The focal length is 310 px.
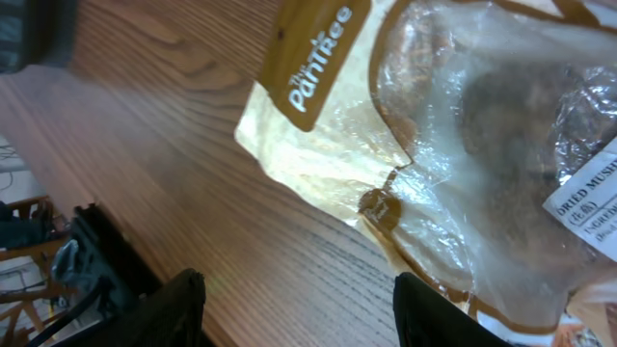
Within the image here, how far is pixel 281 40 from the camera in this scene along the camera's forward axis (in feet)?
0.59

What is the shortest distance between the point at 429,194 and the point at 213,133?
156mm

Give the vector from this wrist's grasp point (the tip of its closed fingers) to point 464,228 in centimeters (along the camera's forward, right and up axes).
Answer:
(5.9, 7.9, 0.7)

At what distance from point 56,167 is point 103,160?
10.9cm

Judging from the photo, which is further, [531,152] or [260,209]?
[260,209]

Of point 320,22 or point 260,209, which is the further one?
point 260,209

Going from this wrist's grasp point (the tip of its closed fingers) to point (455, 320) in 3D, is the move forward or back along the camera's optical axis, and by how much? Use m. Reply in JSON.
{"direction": "back", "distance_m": 0.031}

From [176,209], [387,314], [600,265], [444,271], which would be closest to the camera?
[600,265]

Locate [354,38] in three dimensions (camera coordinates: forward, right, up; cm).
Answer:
(14.0, 2.2, 6.0)

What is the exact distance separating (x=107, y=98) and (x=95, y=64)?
3.7cm

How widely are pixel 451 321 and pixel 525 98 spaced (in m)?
0.12

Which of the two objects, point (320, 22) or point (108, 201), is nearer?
point (320, 22)

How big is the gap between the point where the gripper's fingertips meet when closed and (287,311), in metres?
0.14

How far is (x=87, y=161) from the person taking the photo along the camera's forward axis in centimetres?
33.3

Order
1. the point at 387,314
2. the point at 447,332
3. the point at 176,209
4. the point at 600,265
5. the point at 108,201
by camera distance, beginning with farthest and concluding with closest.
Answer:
the point at 108,201
the point at 176,209
the point at 387,314
the point at 600,265
the point at 447,332

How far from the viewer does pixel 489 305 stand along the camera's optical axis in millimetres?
152

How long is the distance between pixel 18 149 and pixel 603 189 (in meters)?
0.59

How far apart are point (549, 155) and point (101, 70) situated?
0.35 meters

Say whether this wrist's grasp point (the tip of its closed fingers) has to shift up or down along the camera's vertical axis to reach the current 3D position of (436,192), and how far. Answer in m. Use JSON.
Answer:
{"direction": "up", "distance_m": 0.025}

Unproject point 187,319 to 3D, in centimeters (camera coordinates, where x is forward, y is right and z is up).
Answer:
(8.0, -3.1, -3.8)

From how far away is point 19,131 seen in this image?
0.41 m

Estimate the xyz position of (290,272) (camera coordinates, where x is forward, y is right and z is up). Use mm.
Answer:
(212, -10, -68)

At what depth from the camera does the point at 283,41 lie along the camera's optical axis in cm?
17.7

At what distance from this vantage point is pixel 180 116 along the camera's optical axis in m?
0.25

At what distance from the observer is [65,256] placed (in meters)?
0.32

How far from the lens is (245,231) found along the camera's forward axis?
228 mm

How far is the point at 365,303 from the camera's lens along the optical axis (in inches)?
7.34
